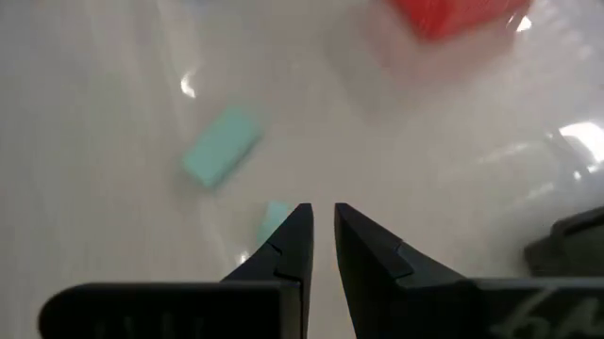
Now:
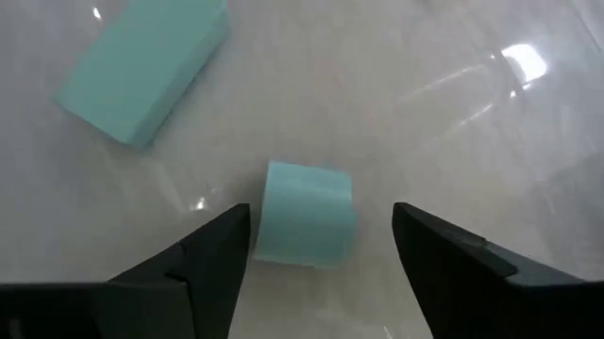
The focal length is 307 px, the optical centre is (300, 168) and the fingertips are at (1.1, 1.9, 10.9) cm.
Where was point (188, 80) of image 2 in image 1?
[238, 157]
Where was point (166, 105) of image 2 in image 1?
[228, 168]
